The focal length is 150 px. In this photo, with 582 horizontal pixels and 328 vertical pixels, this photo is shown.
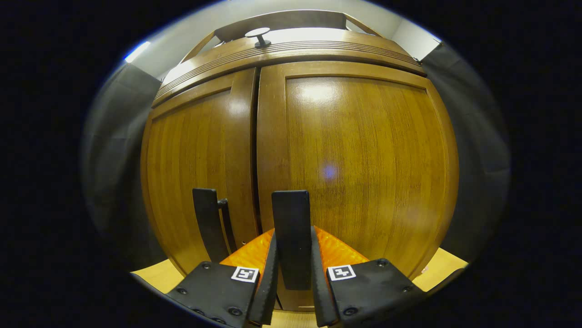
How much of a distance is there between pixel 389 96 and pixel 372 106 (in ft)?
0.129

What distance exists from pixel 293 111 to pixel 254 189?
0.110 m

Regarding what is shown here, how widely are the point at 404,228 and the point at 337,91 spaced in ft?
0.704

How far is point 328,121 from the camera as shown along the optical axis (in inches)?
5.85

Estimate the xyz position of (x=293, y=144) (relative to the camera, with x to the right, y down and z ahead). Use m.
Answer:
(0.002, -0.028, 0.154)

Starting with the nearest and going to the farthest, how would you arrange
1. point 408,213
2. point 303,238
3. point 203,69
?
point 303,238 → point 408,213 → point 203,69

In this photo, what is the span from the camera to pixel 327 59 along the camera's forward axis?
0.155m

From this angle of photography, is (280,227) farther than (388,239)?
No

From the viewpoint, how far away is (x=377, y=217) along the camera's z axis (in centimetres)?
13.9

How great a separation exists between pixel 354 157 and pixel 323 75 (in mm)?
125

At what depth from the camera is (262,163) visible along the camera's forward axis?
15.8cm

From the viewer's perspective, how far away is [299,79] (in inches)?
6.05

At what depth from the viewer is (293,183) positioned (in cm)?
15.3

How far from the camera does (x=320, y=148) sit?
0.150 metres

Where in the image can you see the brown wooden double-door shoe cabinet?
(299, 50)

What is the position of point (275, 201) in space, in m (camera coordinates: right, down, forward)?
(-0.013, 0.030, 0.111)

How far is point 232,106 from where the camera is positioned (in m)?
0.164
